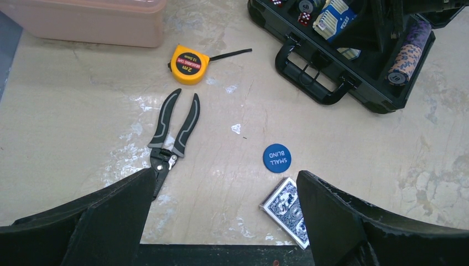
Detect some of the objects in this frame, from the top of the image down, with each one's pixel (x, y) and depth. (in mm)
1. red die: [304, 18], 419 mm
2. pink plastic container: [130, 22], 316 mm
3. yellow tape measure: [188, 66], 382 mm
4. black poker case: [363, 77], 408 mm
5. blue small blind button: [277, 158], 398 mm
6. black pruning shears: [162, 160], 354 mm
7. deck of playing cards: [282, 204], 368 mm

